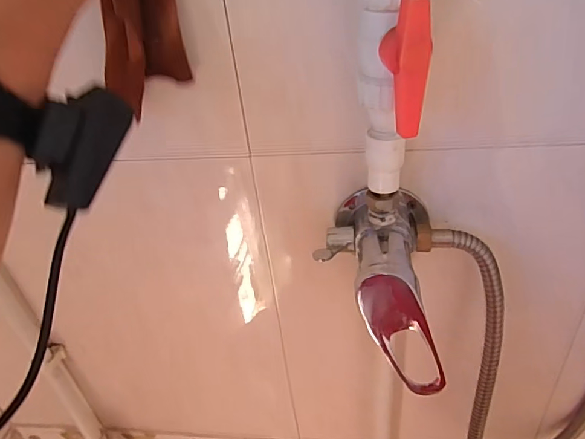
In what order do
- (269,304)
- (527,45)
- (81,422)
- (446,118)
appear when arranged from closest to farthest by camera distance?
(527,45) → (446,118) → (269,304) → (81,422)

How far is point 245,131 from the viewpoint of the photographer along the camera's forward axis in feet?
1.204

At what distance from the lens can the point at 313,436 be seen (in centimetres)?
63.2

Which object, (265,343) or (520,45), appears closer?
(520,45)

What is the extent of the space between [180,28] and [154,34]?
0.061 feet

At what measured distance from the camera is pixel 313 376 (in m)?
0.550

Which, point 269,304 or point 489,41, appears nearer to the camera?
point 489,41

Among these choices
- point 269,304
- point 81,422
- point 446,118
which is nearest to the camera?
point 446,118

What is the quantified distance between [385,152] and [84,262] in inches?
12.97

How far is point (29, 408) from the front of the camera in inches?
28.65

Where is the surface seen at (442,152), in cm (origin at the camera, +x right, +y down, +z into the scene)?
(12.1, -5.4, 36.2)

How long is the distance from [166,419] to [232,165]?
0.444m

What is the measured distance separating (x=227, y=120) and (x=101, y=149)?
13.4 cm

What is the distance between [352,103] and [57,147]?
20.1 cm

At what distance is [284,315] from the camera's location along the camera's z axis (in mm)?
494

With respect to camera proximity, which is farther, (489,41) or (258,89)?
(258,89)

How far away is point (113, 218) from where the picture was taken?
0.425 metres

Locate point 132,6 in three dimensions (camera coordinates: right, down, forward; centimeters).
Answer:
(-10.7, -14.2, 30.0)

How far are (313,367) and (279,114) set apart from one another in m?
0.320

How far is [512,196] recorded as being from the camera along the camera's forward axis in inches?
14.92

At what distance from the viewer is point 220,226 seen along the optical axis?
425 mm

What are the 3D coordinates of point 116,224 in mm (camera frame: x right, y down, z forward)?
(-168, 5, 430)

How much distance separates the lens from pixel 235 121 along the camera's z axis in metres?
0.363
